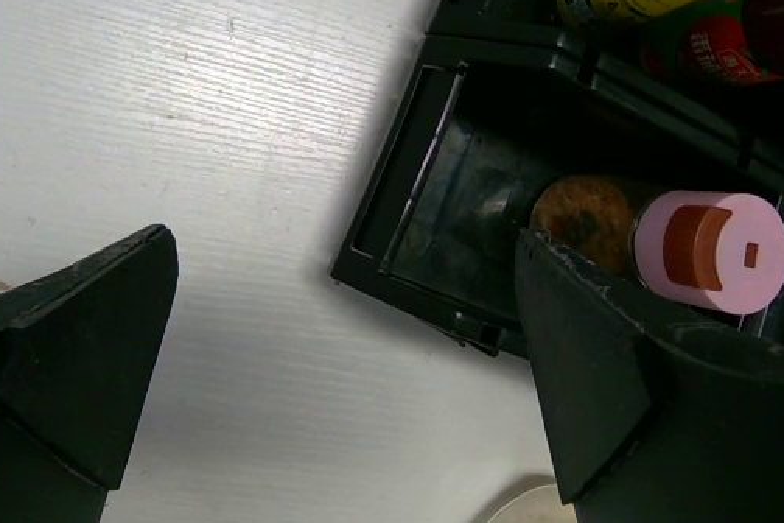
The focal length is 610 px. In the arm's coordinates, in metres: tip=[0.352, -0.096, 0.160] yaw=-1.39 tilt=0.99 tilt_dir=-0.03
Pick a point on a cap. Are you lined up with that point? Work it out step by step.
Cap: pixel (713, 251)
Spot straight below the gripper: (259, 229)
Gap right in the image ≈ 0.152 m
Gap up in the image ≈ -0.007 m
Image right, in the arm's axes = (cos(yaw), sin(yaw)) = (cos(-1.39), sin(-1.39)) = (0.180, -0.984)
Image up, in the arm's axes = (-sin(yaw), cos(yaw)) = (0.984, 0.180)
Move = gap right * image right + gap up * image up = 0.152 * (0.180, -0.984) + (-0.007) * (0.984, 0.180) = (0.020, -0.151) m
Goal = tip + move = (0.352, -0.096) + (0.020, -0.151) = (0.372, -0.247) m
Length of the move = sqrt(0.020^2 + (-0.151)^2) = 0.152 m
Lined up (within 0.02 m)? 0.152 >= 0.02, so no
